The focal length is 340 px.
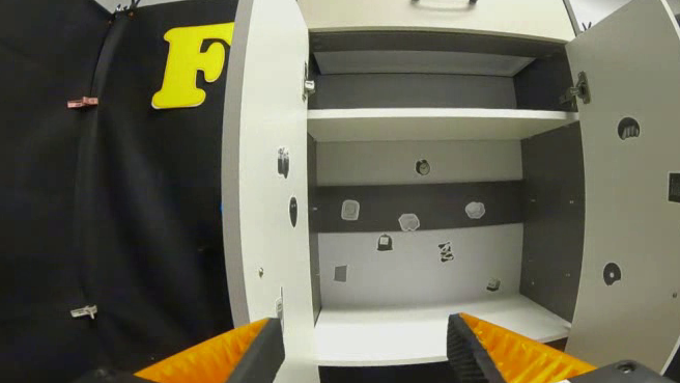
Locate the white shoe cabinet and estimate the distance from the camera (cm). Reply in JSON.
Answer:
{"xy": [425, 122], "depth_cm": 55.9}

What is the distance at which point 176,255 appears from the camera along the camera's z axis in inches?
33.41

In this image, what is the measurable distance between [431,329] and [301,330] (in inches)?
12.29

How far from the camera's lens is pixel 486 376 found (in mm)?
84

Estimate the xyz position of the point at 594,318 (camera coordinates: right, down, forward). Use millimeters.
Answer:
(392, 241, 379)

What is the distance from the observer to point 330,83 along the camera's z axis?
783 millimetres

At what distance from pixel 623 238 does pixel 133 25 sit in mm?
1458

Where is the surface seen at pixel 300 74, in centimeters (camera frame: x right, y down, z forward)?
(-6.0, -18.9, 45.5)

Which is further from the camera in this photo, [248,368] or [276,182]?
[276,182]

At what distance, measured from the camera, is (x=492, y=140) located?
2.479 feet

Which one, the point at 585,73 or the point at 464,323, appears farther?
the point at 585,73

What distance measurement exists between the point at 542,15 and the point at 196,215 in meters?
0.98

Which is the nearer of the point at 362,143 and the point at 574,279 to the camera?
the point at 574,279

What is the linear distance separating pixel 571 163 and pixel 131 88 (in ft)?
3.90

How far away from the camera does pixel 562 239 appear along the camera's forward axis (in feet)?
1.79

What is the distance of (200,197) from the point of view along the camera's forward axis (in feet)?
2.91

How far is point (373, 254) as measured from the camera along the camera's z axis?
0.82 meters

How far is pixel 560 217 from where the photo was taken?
55.5cm
